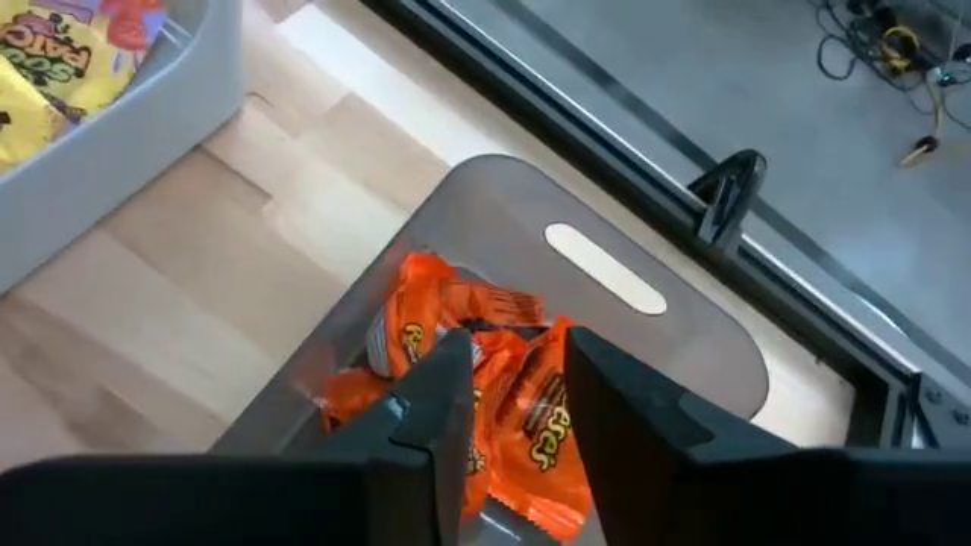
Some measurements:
1. how far r the fingers from the yellow packet located at (32, 122)
(Unit: inches) Return JSON.
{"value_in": 8}
2. how far r the fingers from the white tray located at (65, 188)
(Unit: inches) Return JSON.
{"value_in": 7}
3. how far r the fingers from the orange packet located at (537, 484)
(Unit: inches) Return JSON.
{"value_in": 4}
